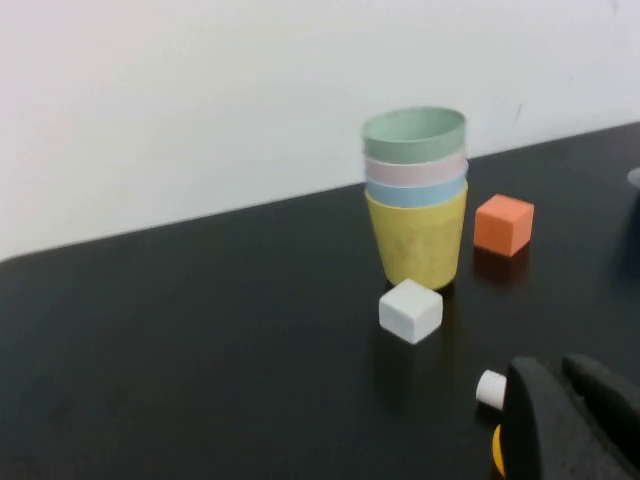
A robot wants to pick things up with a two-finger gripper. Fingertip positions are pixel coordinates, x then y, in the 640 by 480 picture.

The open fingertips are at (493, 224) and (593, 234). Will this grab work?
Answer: No

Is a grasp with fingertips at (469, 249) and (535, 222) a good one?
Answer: Yes

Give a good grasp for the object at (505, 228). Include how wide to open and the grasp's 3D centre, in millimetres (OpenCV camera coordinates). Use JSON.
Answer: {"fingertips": [[453, 232], [553, 240]], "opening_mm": 85, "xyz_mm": [162, -9, 549]}

